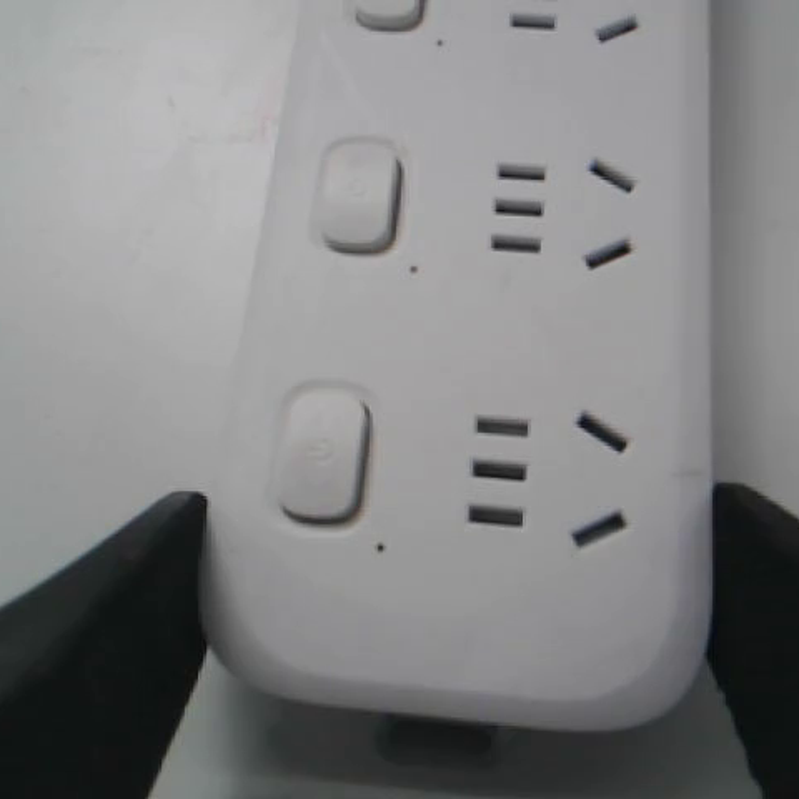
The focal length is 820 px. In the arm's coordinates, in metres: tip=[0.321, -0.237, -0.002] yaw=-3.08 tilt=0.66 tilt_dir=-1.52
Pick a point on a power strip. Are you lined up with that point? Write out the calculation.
Power strip: pixel (460, 508)
Spot straight below the gripper: (459, 580)
Gap right in the image ≈ -0.001 m
Gap up in the image ≈ 0.008 m
Image right, in the arm's axes = (cos(yaw), sin(yaw)) = (cos(-3.08), sin(-3.08)) = (-0.998, -0.062)
Image up, in the arm's axes = (-sin(yaw), cos(yaw)) = (0.062, -0.998)
Move = gap right × image right + gap up × image up = -0.001 × (-0.998, -0.062) + 0.008 × (0.062, -0.998) = (0.001, -0.008) m
Goal = tip + move = (0.321, -0.237) + (0.001, -0.008) = (0.322, -0.245) m
Distance to move = √(0.001² + (-0.008)²) = 0.008 m
Lined up (within 0.02 m)? 0.008 < 0.02, so yes
